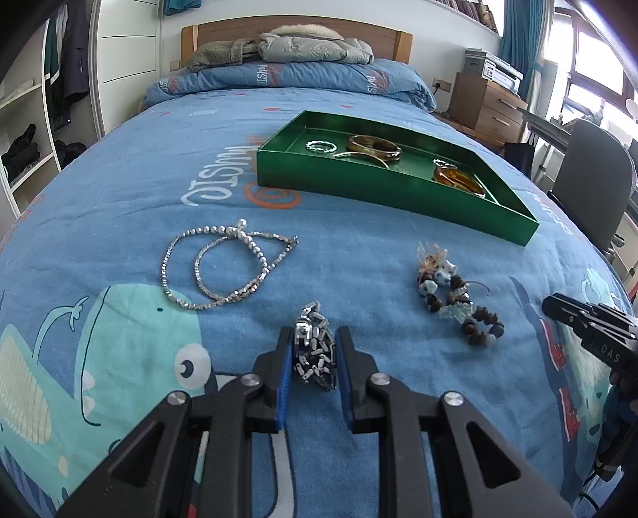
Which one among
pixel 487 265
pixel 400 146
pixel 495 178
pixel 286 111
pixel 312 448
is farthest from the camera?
pixel 286 111

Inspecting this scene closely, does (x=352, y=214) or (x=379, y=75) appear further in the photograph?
(x=379, y=75)

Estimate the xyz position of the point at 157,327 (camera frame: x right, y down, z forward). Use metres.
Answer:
(-0.091, 0.034, 0.117)

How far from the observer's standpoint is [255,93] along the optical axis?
745 mm

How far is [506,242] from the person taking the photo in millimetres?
199

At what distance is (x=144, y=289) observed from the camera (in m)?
0.131

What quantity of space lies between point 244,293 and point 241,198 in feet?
0.316

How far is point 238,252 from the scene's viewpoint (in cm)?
15.8

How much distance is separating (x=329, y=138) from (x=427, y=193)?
206mm

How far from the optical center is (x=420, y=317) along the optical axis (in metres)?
0.136

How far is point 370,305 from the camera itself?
14.0 centimetres

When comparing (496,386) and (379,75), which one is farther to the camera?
(379,75)

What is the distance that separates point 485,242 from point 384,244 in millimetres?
112

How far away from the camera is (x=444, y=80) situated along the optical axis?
1.283 meters

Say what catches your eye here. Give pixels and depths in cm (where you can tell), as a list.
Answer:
- beaded bracelet [454, 295]
- bunched metal-link watch [314, 351]: 11.2 cm
- blue cartoon-print bedspread [359, 247]: 16.9 cm

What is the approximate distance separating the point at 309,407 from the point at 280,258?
0.093 metres

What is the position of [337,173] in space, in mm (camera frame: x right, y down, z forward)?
(18, -80, 195)

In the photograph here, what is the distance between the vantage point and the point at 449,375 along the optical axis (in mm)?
112
